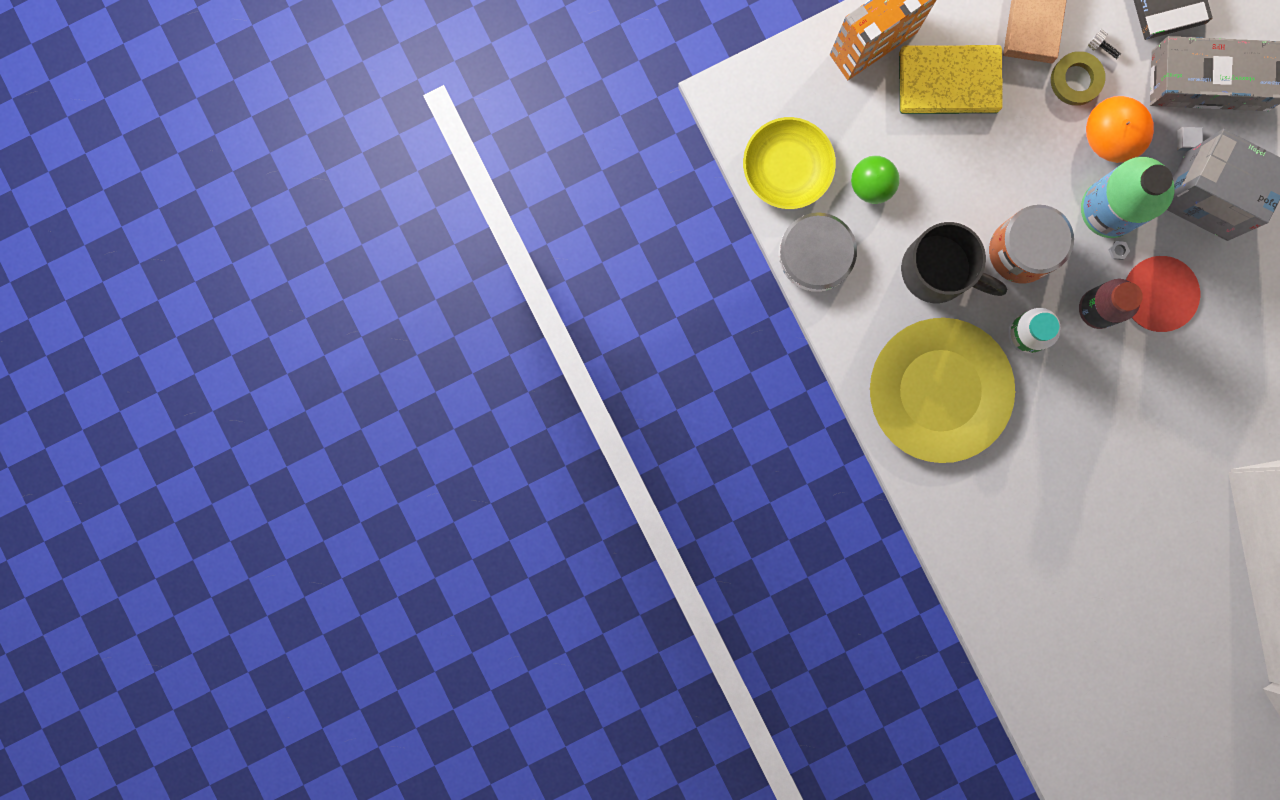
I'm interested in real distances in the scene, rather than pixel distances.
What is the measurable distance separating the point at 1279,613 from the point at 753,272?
3.296 ft

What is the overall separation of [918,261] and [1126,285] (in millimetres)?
244

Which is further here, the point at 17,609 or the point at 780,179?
the point at 17,609

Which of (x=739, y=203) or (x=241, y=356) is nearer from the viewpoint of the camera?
(x=739, y=203)

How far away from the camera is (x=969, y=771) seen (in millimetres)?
2935

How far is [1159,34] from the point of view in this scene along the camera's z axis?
7.605 feet

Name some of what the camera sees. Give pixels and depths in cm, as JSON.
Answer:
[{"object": "ball", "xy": [875, 179], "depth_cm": 227.0}, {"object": "plate", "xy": [942, 390], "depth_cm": 230.8}]

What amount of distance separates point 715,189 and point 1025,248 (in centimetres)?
83.5

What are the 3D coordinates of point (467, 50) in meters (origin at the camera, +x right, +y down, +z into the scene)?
(-0.248, -0.502, 2.984)

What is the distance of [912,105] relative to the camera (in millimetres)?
2302

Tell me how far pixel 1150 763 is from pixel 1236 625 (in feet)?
0.59

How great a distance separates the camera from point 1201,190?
85.65 inches

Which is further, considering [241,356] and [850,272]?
[241,356]

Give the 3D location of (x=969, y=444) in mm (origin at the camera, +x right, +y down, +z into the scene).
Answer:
(364, 49, 2297)

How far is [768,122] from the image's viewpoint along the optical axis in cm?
230.3

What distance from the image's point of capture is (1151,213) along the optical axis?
7.094 feet

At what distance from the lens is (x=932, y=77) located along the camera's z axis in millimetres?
2304

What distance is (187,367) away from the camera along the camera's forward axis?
9.720 ft
